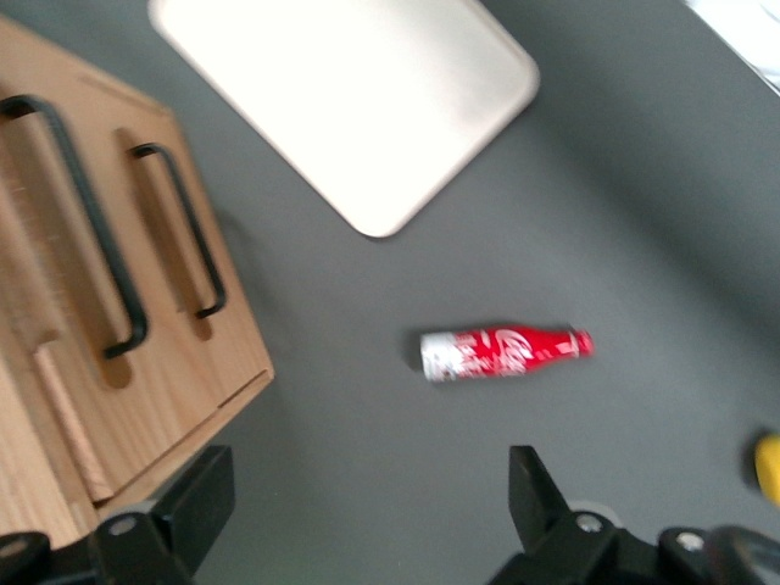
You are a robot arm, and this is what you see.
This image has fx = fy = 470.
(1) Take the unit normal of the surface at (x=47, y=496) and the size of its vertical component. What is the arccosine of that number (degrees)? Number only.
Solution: 2
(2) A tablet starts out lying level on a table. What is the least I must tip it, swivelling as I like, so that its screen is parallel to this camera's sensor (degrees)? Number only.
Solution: 8
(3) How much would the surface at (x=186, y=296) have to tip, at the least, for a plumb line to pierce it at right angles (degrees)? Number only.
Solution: 89
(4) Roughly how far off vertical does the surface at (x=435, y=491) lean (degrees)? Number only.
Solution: 90
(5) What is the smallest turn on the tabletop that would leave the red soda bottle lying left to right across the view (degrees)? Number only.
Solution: 6
